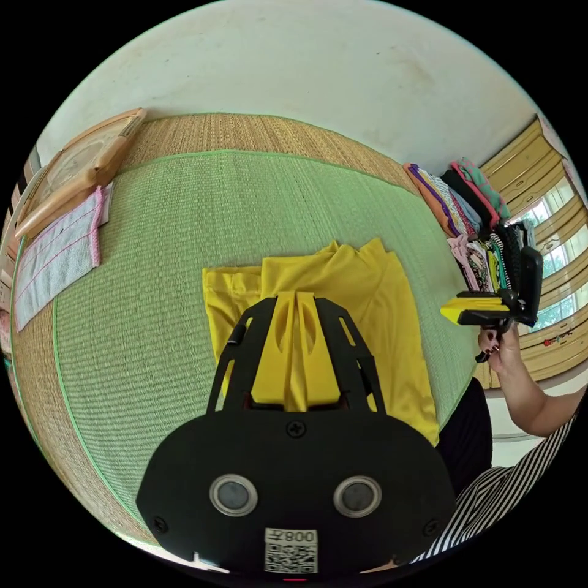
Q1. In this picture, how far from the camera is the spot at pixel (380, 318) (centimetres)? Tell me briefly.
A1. 26.5 cm from the camera.

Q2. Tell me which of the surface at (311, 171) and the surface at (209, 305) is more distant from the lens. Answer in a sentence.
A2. The surface at (311, 171) lies farther out.

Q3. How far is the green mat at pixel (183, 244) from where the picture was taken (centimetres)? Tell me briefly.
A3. 19.9 cm from the camera.

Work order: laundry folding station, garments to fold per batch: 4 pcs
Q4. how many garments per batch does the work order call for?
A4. The work order calls for 4 pcs per batch.

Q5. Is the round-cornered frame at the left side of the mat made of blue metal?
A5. No, the frame at the left is tan-brown, not blue.

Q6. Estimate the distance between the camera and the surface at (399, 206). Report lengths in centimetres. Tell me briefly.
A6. About 45.8 cm from the camera.

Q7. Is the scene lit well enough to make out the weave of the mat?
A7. Yes, the lighting is bright enough and the weave is clearly visible.

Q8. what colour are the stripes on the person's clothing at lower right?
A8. Black and white

